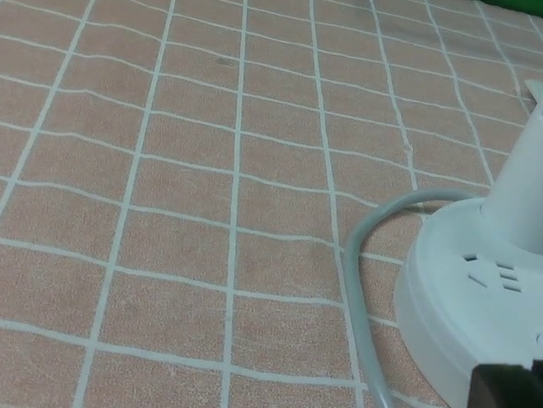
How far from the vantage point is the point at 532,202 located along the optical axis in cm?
31.2

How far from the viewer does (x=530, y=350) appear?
0.889 ft

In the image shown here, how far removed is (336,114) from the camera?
44.7 centimetres

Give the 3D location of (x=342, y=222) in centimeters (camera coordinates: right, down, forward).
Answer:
(3.4, 0.9, 36.1)

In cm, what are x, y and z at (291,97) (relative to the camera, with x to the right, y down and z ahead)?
(1.2, -6.4, 45.2)

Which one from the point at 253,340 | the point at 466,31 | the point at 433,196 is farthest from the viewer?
the point at 466,31

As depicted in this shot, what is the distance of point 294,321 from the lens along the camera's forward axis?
30.0 cm

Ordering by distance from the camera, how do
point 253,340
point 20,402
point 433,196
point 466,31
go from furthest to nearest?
point 466,31 > point 433,196 > point 253,340 > point 20,402

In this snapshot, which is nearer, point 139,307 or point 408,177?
point 139,307

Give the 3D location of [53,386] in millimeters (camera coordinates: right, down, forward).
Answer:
(-75, 63, 251)

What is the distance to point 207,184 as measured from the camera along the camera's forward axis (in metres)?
0.362

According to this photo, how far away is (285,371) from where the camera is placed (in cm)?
27.9

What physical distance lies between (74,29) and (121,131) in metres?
0.113

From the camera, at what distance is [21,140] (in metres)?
0.356

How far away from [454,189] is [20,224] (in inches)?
8.84

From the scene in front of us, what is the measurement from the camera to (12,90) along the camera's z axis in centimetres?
38.8

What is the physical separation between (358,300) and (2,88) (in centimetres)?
21.7

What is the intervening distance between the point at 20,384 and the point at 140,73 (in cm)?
23.0

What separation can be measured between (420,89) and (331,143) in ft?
0.370

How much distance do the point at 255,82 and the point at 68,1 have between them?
0.453ft

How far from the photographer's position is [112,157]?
36.2 centimetres

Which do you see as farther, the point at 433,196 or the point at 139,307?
the point at 433,196

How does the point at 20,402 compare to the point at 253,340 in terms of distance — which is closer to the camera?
the point at 20,402
